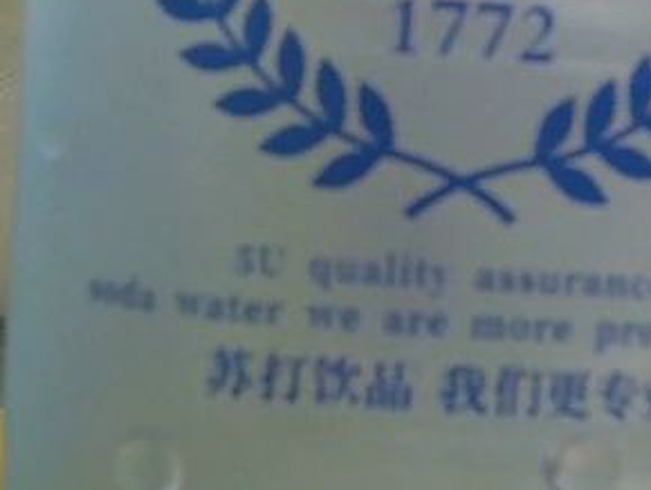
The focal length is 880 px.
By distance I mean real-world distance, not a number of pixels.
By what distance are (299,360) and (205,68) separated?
1.9cm

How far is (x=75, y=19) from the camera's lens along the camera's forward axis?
2.27 inches

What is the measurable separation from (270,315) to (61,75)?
21 millimetres

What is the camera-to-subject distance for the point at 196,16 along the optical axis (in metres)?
0.056

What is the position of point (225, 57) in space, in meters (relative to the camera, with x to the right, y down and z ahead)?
(-0.006, -0.012, 0.056)

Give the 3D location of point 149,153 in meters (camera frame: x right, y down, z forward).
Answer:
(-0.011, -0.006, 0.057)

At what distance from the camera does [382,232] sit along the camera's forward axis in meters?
0.057

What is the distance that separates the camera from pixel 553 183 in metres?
0.056

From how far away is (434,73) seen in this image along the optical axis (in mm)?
56

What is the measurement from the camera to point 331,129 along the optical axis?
0.185ft

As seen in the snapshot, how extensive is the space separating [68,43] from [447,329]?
0.031m

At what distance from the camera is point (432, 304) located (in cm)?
5.7

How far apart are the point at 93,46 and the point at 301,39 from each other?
1.3 cm

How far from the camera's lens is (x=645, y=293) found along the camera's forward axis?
0.056 m

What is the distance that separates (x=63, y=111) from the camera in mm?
59

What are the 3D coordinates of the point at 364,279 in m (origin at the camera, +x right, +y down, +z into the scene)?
(0.003, 0.002, 0.057)
